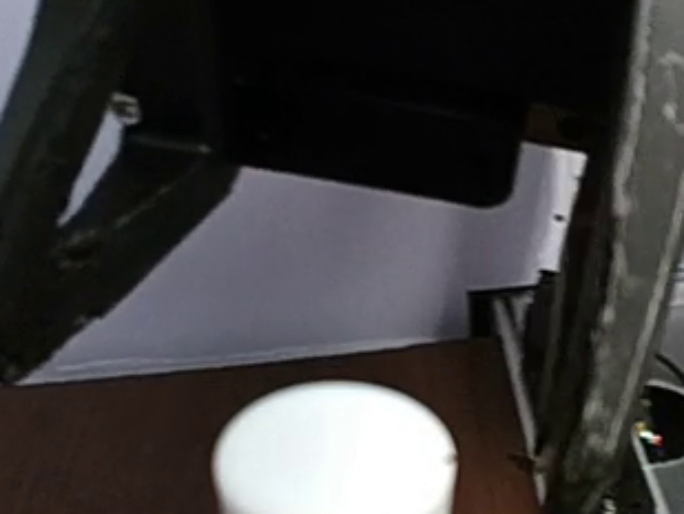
Operator: How far away does the spot at pixel (x=399, y=222) sit from the point where this was shot? (Unit: meters) Just the number.
Robot: 0.704
Operator: How far away does the white cap at (x=335, y=501) sit from the point where this was shot? (Unit: meters) Just the number.
Robot: 0.042
Operator: How far away does the spot at pixel (x=204, y=344) sit from the point where this was shot? (Unit: meters) Just the number.
Robot: 0.760
